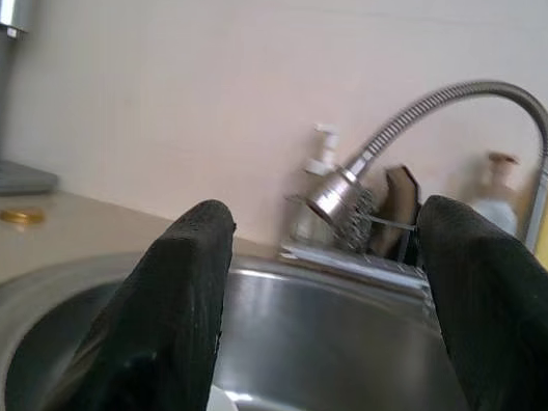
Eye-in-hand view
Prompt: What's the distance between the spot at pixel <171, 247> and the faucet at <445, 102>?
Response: Somewhere around 36 centimeters.

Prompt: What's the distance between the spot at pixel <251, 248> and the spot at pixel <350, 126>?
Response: Somewhere around 22 centimeters.

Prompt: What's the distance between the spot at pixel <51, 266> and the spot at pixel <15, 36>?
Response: Somewhere around 49 centimeters.

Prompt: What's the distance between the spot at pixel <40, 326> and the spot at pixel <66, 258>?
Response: Somewhere around 12 centimeters.

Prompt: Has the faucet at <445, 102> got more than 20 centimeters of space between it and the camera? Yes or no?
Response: Yes.

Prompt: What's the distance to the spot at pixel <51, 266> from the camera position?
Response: I'd say 40 centimeters.

